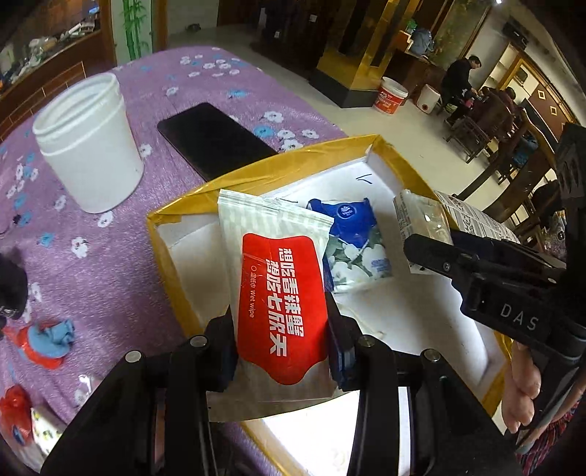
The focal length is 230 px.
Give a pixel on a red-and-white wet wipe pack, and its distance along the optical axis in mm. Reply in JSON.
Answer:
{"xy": [278, 289], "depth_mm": 95}

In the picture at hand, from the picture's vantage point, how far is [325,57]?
1.437 m

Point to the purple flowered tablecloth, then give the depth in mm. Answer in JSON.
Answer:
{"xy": [110, 263], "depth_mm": 142}

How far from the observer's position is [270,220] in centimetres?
11.7

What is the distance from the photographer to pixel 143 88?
0.830 ft

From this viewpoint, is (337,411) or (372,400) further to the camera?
(337,411)

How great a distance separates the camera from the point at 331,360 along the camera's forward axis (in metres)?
0.079

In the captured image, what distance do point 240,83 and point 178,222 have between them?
262mm

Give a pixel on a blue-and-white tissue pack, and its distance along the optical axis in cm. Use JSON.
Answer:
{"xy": [351, 245], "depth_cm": 15.4}

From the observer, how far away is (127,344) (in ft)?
0.396

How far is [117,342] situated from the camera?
0.389 feet

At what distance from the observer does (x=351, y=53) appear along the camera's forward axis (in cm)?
125.5

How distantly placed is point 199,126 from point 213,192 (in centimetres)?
12.6

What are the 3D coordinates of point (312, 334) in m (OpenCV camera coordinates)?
(0.013, 0.039, 0.087)

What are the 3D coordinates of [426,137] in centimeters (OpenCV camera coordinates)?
(149.0, -105.8, 180.5)

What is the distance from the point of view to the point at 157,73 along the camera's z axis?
0.278 meters

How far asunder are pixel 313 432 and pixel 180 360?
12.2cm

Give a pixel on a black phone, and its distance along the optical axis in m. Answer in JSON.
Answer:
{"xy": [216, 139], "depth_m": 0.211}

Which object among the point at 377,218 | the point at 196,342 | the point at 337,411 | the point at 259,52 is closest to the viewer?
the point at 196,342

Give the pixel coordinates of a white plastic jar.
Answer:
(87,142)

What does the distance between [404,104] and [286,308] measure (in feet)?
9.798

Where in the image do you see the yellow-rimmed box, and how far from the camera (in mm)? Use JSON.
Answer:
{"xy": [256, 171], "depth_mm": 160}
